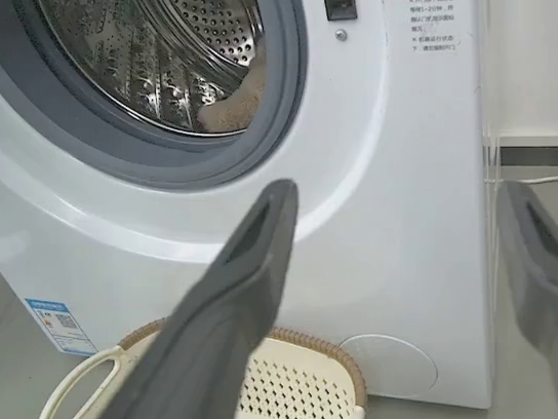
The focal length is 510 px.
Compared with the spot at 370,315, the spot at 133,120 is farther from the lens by 96 mm.
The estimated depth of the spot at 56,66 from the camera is 579 mm.
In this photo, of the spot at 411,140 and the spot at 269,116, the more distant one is the spot at 269,116.
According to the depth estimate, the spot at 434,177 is 380 mm from the camera.
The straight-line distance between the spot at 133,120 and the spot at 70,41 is 107 mm.
